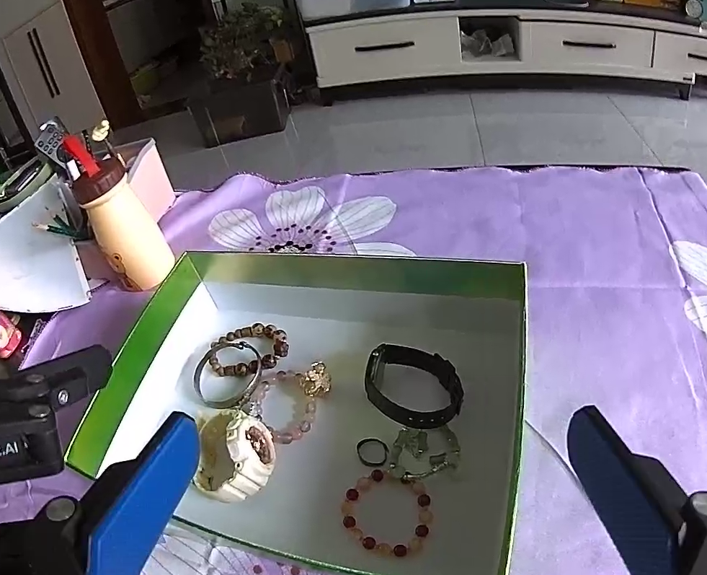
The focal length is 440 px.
What's the camera depth reading for the point at (698, 352)?
a. 12.3cm b. 27.0cm
b. 27.0cm
For the point at (402, 237) and the point at (327, 137), which is farther from the camera?
a. the point at (402, 237) b. the point at (327, 137)
b. the point at (327, 137)
What distance is the point at (678, 171) from the camera at?
a. 73.2cm b. 43.2cm c. 15.1cm d. 25.5cm
b. 43.2cm
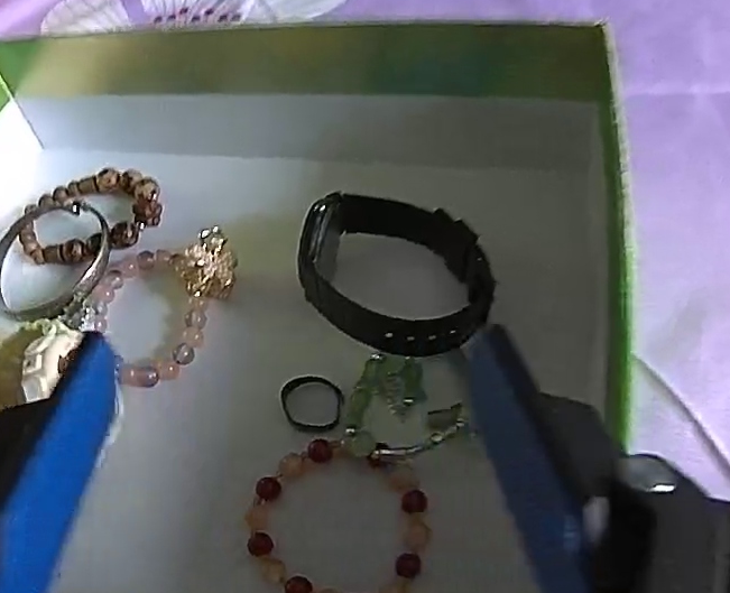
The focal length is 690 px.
What's the camera depth reading for the point at (571, 417)?
a. 5.8cm b. 9.2cm c. 14.7cm
b. 9.2cm
For the point at (508, 303) and the point at (606, 5), which is farther from the camera?
a. the point at (606, 5) b. the point at (508, 303)
a. the point at (606, 5)
What distance is the point at (139, 34) from the camera at?
a. 24.9cm b. 12.5cm
a. 24.9cm
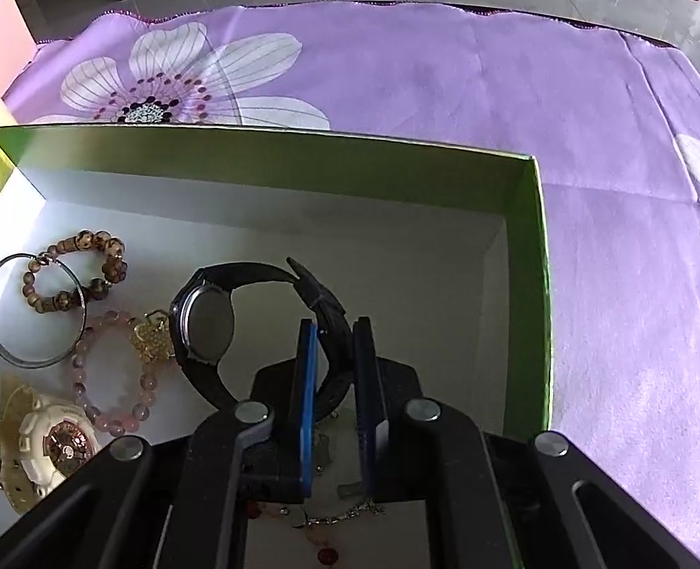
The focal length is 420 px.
What's the camera depth reading for the point at (525, 80)?
a. 24.7cm b. 43.3cm
a. 24.7cm
For the point at (557, 382) and the point at (270, 233), which is farther from the camera?
a. the point at (270, 233) b. the point at (557, 382)
a. the point at (270, 233)
What distance is the point at (67, 308) from the camera at?
a. 55.1cm b. 18.4cm c. 26.5cm d. 38.2cm
b. 18.4cm
